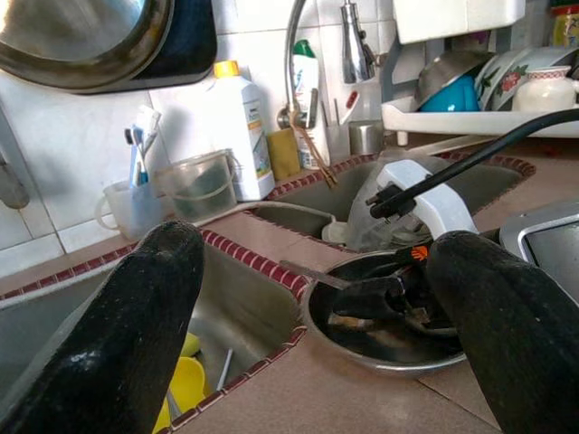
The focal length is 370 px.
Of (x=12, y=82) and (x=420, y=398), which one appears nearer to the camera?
(x=420, y=398)

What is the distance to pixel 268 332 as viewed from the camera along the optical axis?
17.97 inches

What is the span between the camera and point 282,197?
67.2cm

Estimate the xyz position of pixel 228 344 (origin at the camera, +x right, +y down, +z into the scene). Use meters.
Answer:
(-0.090, 0.184, 0.513)

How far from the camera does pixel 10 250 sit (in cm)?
50.1

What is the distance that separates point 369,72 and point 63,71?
1.444 ft

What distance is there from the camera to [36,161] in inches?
19.75

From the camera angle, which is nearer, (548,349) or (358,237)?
(548,349)

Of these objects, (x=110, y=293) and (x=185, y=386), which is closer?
(x=110, y=293)

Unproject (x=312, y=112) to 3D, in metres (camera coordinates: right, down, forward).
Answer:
(0.039, -0.196, 0.697)

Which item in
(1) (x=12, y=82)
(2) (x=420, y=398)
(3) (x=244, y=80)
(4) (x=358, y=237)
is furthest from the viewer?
(4) (x=358, y=237)

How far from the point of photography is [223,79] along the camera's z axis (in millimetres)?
581

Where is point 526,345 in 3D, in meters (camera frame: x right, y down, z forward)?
(0.042, 0.024, 0.065)

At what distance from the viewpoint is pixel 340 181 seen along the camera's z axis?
0.766m

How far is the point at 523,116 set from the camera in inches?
23.69

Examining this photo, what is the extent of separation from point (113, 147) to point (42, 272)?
205mm

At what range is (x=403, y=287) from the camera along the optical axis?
0.807 ft

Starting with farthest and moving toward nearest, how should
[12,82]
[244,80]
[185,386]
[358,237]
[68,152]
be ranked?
[358,237], [244,80], [68,152], [12,82], [185,386]

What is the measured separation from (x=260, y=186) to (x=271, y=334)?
263mm

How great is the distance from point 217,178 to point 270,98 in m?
0.260

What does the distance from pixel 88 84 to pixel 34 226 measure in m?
0.215

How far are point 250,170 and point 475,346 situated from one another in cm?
55.2

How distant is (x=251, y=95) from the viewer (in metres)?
0.593
